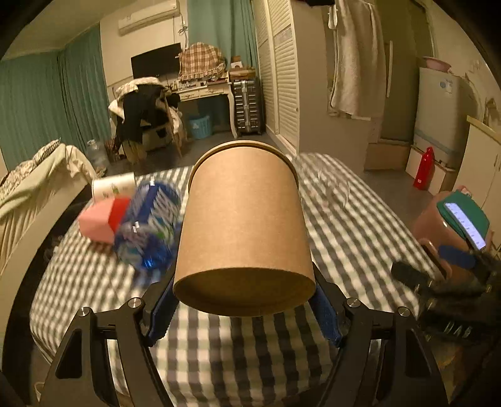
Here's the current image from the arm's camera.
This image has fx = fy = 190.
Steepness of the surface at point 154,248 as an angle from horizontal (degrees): 89°
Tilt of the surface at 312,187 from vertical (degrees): 90°
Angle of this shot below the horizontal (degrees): 35°
